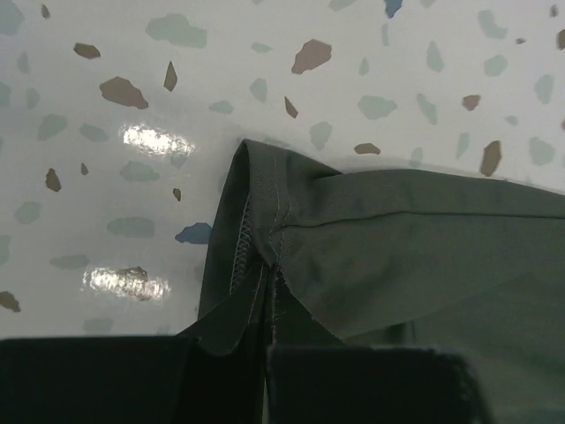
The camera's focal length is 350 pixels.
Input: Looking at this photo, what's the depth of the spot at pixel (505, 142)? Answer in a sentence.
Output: The camera is 193 mm from the spot at pixel (505, 142).
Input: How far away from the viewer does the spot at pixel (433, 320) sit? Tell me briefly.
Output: Approximately 198 mm.
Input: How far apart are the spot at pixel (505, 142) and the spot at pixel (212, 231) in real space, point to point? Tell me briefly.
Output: Estimated: 170 mm.
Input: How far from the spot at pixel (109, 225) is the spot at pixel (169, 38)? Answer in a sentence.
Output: I get 90 mm.
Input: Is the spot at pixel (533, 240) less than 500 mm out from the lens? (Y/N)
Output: Y
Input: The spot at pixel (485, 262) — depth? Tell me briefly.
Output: 198 mm.
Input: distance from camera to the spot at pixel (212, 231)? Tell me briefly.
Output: Estimated at 169 mm.
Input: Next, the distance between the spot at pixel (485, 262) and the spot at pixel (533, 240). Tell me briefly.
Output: Roughly 34 mm.
